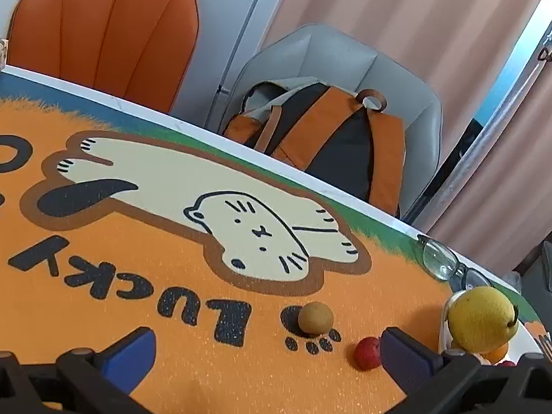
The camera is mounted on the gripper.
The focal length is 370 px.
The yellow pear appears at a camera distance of 26.5 centimeters.
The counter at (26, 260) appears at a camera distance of 21.8 centimeters.
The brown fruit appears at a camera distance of 27.0 centimeters.
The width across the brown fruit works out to 2.8 centimeters.
